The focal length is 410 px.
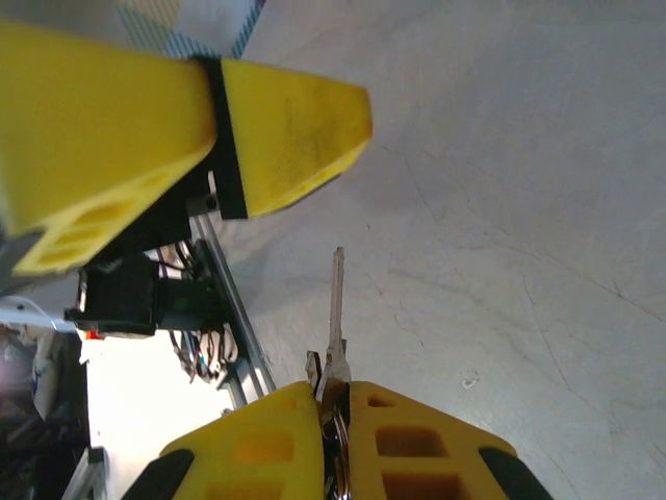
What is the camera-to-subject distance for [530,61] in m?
0.240

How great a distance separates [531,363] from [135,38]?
0.627 metres

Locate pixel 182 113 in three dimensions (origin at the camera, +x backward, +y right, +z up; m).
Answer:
(-0.068, -0.024, 0.023)

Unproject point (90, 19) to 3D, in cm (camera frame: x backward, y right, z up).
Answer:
(-53.1, -31.2, 30.4)

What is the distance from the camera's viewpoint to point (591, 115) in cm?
21.0

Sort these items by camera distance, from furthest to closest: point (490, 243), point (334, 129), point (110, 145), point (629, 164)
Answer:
point (490, 243) > point (629, 164) > point (334, 129) > point (110, 145)

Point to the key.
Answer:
(335,293)

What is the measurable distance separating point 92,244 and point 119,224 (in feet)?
0.035

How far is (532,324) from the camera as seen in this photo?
0.217 meters

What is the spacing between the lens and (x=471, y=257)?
25.0 cm

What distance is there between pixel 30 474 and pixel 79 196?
3.023 m

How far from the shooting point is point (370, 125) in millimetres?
124

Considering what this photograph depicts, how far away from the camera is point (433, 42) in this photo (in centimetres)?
30.0

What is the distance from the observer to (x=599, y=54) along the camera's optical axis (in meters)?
0.212

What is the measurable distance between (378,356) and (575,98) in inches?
7.86

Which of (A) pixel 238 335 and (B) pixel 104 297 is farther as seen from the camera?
(A) pixel 238 335

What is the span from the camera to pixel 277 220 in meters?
0.424

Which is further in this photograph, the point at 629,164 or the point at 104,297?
the point at 104,297
